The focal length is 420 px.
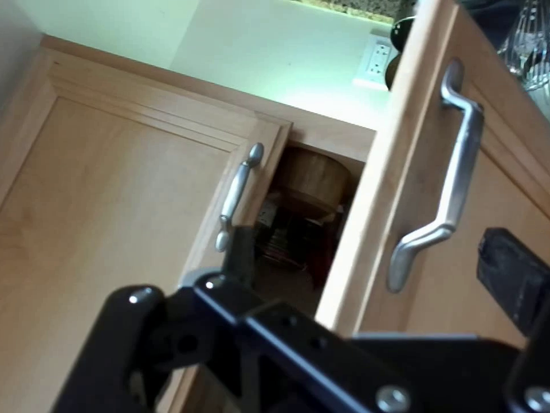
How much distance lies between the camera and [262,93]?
86.5cm

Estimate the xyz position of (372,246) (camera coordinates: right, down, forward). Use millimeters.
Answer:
(42, 17, 178)

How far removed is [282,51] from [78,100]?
0.48 meters

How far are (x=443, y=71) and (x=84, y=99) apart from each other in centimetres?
46.4

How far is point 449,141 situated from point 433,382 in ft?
0.48

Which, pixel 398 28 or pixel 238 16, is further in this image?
pixel 238 16

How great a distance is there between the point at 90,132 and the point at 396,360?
514mm

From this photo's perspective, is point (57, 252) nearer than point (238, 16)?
Yes

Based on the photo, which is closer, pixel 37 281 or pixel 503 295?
pixel 503 295

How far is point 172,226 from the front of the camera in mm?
477

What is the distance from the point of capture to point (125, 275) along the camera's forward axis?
47.2cm

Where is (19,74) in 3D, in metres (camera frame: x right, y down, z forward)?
(-0.337, -0.174, 0.570)

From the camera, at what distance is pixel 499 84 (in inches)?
8.77

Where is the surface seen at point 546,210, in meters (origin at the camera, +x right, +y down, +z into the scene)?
(0.200, 0.003, 0.303)

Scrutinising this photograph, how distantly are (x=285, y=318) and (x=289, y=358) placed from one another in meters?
0.01

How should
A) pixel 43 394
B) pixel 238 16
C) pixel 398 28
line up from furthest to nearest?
1. pixel 238 16
2. pixel 398 28
3. pixel 43 394

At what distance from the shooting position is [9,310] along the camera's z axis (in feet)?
1.57

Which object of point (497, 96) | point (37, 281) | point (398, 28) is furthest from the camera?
point (398, 28)

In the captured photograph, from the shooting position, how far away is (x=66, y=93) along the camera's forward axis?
0.54 m

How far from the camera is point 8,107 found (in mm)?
537

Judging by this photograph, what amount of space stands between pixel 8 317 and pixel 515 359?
0.53m

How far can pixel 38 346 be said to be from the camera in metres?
0.47

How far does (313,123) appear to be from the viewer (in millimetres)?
495
